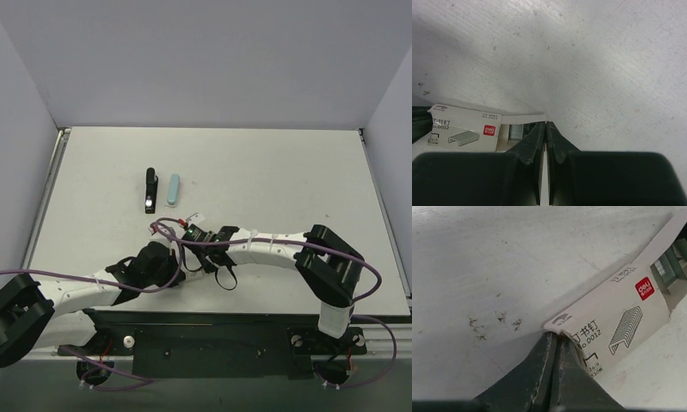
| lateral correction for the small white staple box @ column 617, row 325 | Right. |
